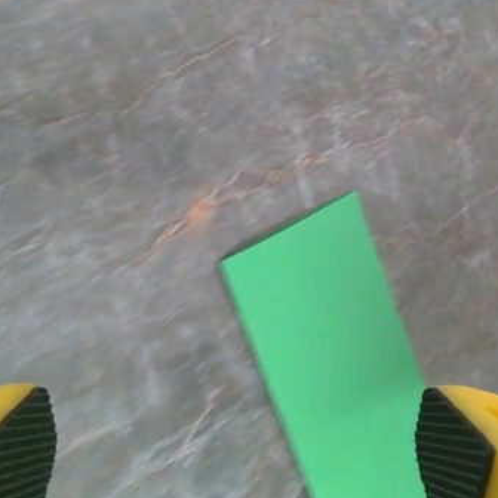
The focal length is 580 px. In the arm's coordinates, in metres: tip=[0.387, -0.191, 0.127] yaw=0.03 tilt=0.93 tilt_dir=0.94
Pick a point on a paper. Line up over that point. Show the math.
Paper: at (331, 375)
Where the gripper would land: (5, 379)
Offset right in the image: about 0.146 m
Offset up in the image: about -0.006 m
Image right, in the arm's axes = (cos(yaw), sin(yaw)) = (cos(0.03), sin(0.03)) = (1.000, 0.030)
Image up, in the arm's axes = (-sin(yaw), cos(yaw)) = (-0.030, 1.000)
Move = offset right * image right + offset up * image up = 0.146 * (1.000, 0.030) + (-0.006) * (-0.030, 1.000) = (0.146, -0.002) m
Goal = tip + move = (0.387, -0.191) + (0.146, -0.002) = (0.533, -0.193) m
Length of the move = sqrt(0.146^2 + (-0.002)^2) = 0.146 m
Already lined up (within 0.02 m)? 0.146 >= 0.02, so no
